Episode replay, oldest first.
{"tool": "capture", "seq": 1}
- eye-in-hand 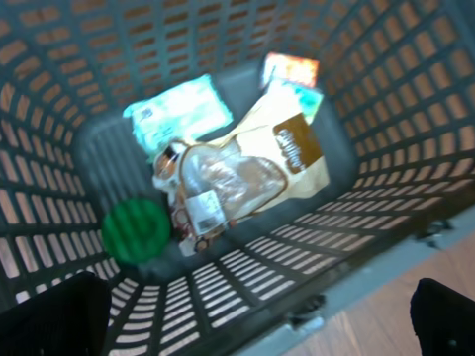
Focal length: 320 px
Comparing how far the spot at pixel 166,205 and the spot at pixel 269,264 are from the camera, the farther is the spot at pixel 166,205.
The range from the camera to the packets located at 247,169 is 395 millimeters.
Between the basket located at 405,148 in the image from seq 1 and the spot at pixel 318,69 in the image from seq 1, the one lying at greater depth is the spot at pixel 318,69 in the image from seq 1.
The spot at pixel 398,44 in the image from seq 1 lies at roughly 330 millimeters from the camera.
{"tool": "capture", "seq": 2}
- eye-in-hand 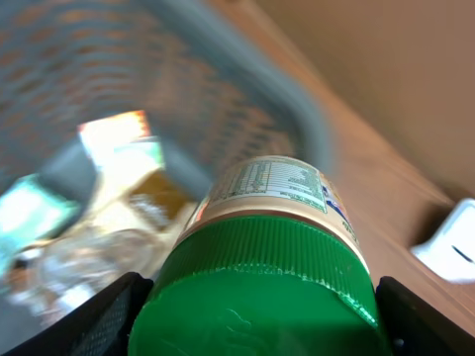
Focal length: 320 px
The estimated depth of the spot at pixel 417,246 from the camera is 561 millimeters.
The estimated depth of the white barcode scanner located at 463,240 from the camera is 516 millimeters.
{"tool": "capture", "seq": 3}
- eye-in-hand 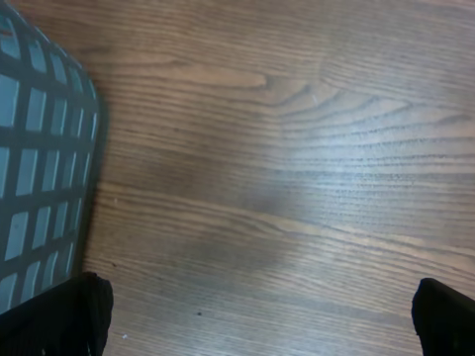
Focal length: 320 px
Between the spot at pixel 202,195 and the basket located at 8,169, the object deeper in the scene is the spot at pixel 202,195.
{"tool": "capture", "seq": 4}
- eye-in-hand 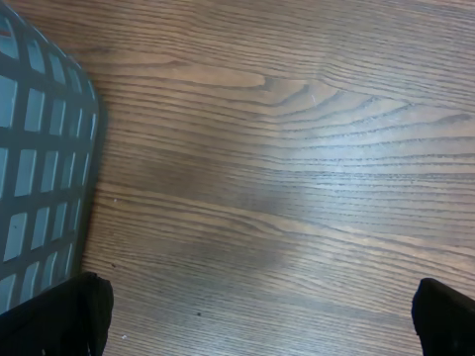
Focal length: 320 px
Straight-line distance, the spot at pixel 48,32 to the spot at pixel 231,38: 170 millimeters.
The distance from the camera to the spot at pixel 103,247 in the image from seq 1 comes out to 363 millimeters.
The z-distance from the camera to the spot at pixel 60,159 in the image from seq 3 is 217 millimeters.
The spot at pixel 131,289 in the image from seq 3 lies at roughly 305 millimeters from the camera.
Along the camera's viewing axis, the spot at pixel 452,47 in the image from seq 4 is 274 millimeters out.
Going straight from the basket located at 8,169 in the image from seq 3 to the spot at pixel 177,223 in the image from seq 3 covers 151 millimeters.
